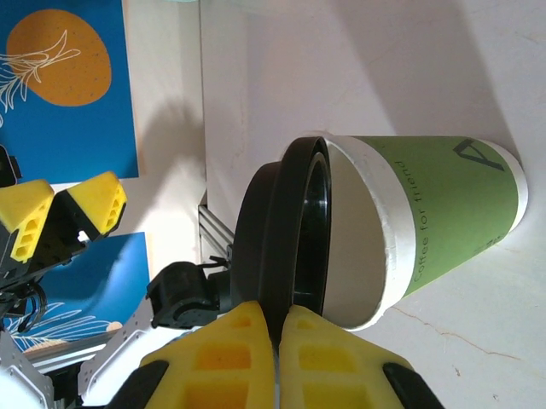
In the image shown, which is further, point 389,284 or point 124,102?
point 124,102

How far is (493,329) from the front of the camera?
0.194 metres

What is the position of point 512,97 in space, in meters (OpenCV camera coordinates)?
(0.123, -0.055, 0.170)

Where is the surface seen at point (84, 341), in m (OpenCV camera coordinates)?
(-0.418, 0.306, 0.741)

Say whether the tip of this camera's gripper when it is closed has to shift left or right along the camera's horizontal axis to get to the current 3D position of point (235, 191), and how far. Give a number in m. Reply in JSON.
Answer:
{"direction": "left", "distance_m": 0.060}

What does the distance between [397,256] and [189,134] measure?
69.1 centimetres

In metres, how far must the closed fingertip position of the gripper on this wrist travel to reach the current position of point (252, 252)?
0.023

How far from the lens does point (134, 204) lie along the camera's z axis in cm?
72.2

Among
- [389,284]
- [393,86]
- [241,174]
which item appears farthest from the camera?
[241,174]

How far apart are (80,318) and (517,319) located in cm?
80.2

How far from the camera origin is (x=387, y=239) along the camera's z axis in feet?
0.350

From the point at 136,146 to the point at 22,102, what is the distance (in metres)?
0.201

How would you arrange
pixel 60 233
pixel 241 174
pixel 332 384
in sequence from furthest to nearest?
pixel 241 174
pixel 60 233
pixel 332 384

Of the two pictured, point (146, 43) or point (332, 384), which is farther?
point (146, 43)

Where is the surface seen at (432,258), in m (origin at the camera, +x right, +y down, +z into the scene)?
(0.058, 0.020, 0.120)

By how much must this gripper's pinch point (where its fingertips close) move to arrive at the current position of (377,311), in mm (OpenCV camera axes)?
(36, 4, 23)

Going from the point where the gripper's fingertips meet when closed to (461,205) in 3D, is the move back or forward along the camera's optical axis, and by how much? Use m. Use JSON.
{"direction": "forward", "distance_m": 0.033}

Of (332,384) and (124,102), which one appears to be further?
(124,102)

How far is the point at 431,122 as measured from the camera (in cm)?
21.4

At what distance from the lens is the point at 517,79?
0.167 m

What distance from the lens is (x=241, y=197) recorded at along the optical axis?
537mm

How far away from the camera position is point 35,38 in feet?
1.883

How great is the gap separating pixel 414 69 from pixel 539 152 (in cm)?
9.4

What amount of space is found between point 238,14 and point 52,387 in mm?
617

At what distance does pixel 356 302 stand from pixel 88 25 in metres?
0.700

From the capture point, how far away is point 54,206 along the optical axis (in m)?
0.331

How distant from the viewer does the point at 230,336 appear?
0.073 metres
